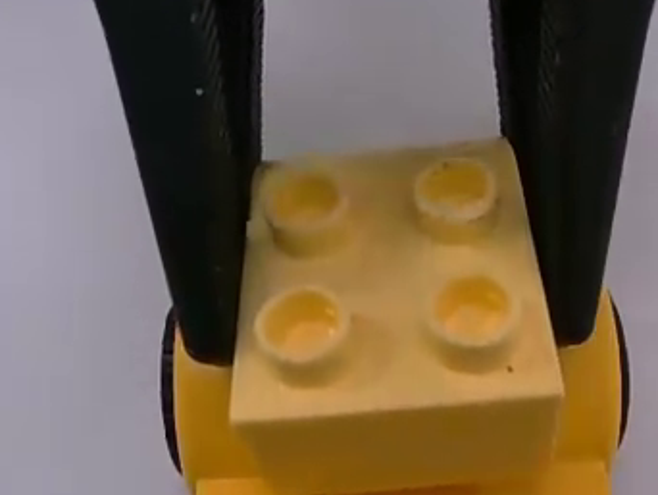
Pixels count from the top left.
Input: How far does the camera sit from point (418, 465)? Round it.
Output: About 3in.
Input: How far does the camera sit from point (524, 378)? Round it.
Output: About 3in.
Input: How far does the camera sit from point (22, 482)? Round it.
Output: About 5in.
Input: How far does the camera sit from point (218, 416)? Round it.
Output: About 4in.
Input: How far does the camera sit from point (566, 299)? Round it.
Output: About 3in.
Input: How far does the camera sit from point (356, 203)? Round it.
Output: About 4in.
